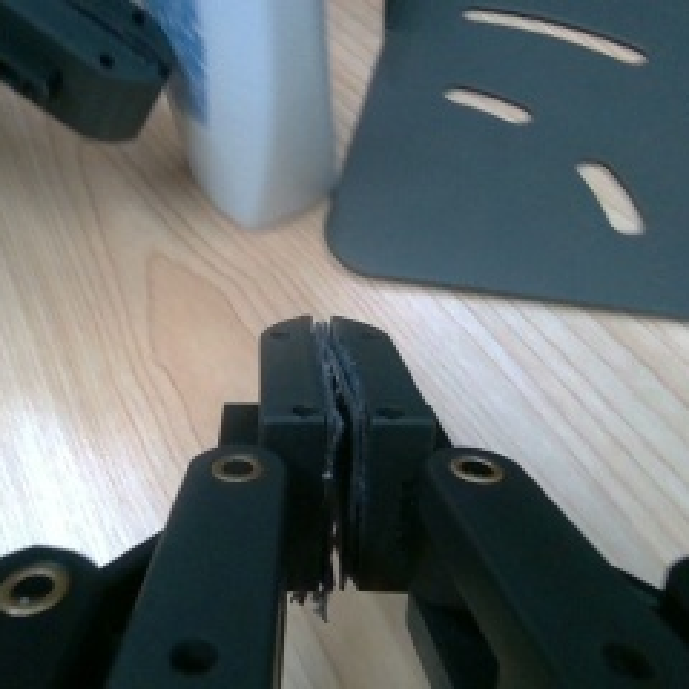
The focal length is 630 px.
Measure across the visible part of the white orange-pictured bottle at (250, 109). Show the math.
Physical size ≈ 3.7 cm
Endpoints: (176, 115), (330, 103)
Size in the image = √((330 − 176)² + (115 − 103)²) = 154 px
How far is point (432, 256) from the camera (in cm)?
14.9
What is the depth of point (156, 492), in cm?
13.0
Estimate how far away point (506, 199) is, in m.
0.156
